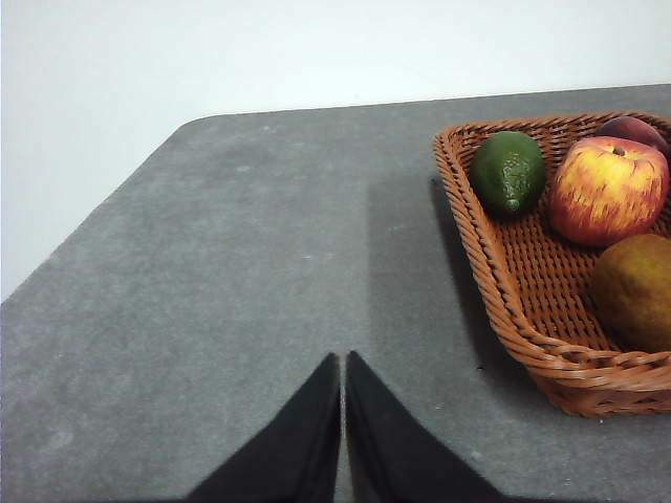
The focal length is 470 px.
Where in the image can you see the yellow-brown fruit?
[636, 291]

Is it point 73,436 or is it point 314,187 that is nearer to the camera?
point 73,436

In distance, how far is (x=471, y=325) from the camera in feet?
0.97

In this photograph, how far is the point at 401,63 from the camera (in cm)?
67.7

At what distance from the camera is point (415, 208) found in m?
0.43

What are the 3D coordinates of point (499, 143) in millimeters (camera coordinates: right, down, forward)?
(120, -84, 368)

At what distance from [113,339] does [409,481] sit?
292mm

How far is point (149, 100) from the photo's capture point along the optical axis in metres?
0.71

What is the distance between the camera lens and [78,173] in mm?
775

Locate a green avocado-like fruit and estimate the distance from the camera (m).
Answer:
(506, 172), 0.348 m

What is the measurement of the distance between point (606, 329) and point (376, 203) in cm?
22.7

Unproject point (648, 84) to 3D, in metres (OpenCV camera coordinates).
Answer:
(0.438, -0.241, 0.685)

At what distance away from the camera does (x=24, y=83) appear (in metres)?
0.70

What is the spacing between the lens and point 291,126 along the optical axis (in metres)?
0.66

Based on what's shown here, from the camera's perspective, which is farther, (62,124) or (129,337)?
(62,124)

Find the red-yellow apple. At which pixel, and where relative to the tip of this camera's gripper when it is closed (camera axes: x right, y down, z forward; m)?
[609,189], offset (0.163, -0.069, 0.172)

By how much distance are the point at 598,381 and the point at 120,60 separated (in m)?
0.72

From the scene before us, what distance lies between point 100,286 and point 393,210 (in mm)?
248

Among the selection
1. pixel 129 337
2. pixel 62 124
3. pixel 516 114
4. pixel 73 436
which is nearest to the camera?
pixel 73 436

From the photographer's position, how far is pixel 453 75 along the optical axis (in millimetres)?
685
